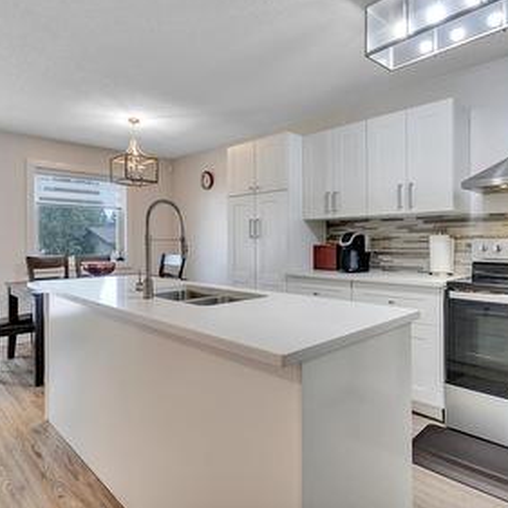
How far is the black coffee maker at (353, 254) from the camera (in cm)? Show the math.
Endpoints: (351, 231), (351, 273)
True span ≈ 35.0 cm
Span in pixels = 273 − 231 = 42 px
Focal length ≈ 390 px
Distance = focal length × true span / span in pixels = 390 × 35.0 / 42 = 325.0 cm
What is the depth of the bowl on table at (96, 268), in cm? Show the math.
Endpoints: (80, 268), (116, 268)
True span ≈ 36.3 cm
Span in pixels = 116 − 80 = 36 px
Distance = focal length × true span / span in pixels = 390 × 36.3 / 36 = 393.2 cm
